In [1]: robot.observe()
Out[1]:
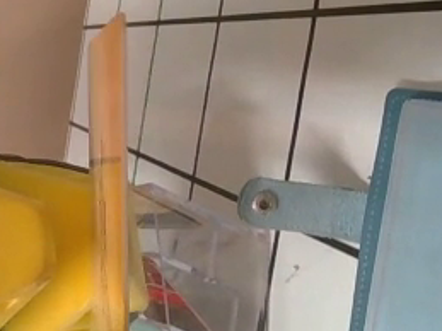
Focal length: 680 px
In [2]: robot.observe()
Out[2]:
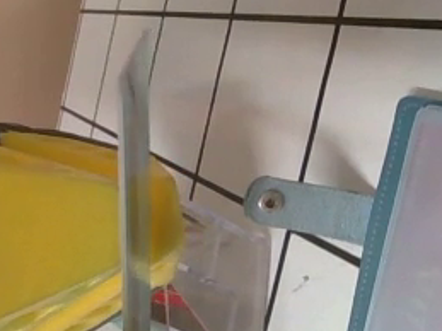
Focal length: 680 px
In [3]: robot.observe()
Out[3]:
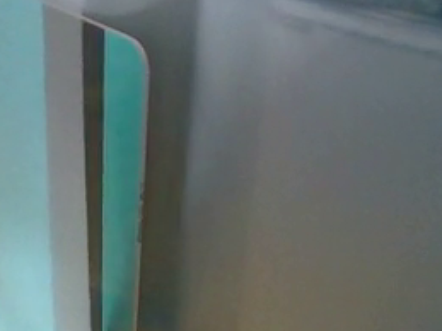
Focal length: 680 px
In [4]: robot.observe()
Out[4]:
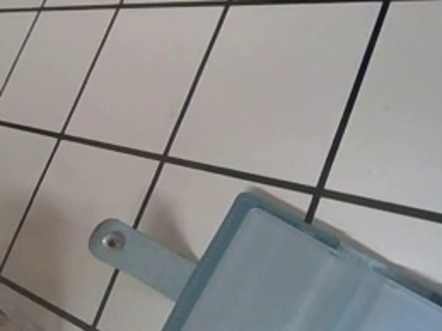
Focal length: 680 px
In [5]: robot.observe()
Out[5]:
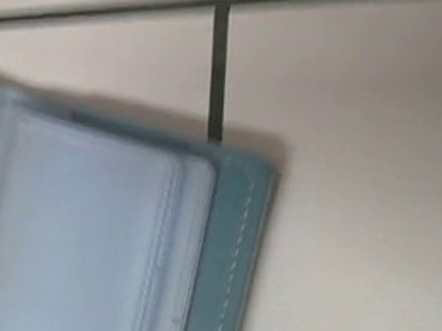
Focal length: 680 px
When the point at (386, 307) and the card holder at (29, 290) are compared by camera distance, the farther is the card holder at (29, 290).
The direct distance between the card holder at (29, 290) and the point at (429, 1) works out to 120mm.
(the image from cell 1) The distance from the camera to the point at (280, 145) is 343mm.
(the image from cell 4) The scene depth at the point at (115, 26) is 452mm.
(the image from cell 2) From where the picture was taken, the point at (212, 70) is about 418mm away.
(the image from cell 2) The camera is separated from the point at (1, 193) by 124mm.
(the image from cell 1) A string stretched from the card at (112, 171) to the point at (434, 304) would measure 176mm.
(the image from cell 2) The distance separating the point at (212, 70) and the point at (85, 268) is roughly 303mm.
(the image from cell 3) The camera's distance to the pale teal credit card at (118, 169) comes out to 86mm.
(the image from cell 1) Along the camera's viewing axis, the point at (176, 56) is 466mm out.
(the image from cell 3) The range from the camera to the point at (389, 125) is 65mm.
